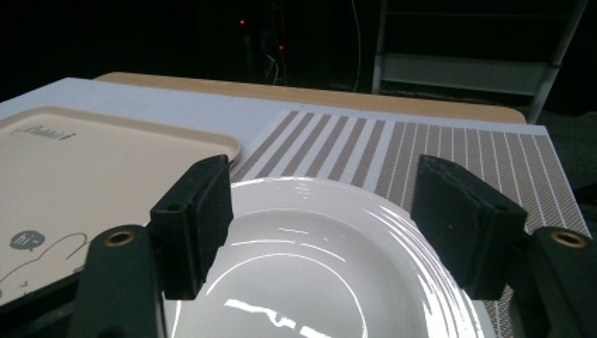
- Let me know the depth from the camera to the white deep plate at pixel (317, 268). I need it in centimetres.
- Estimated at 20.5 cm.
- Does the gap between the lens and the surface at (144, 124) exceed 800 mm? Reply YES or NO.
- NO.
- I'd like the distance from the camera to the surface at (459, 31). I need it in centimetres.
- 138.7 cm from the camera.
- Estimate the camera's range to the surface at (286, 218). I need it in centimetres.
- 22.1 cm or so.
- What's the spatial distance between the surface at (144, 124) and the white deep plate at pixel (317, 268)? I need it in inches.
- That's roughly 11.9 in.
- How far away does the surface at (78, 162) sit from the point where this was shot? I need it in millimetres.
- Roughly 340 mm from the viewpoint.
